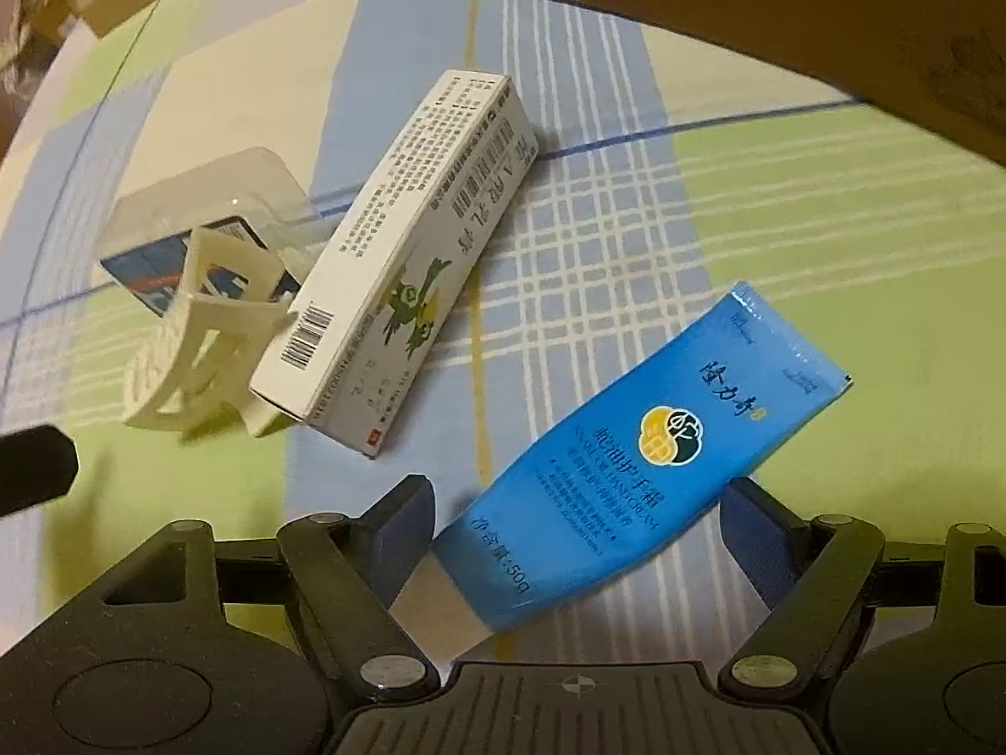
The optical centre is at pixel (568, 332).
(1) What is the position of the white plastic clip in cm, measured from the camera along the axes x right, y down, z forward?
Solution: (-11.3, 0.6, 16.5)
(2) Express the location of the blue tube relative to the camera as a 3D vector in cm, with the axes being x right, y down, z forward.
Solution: (1.7, 3.1, 16.5)
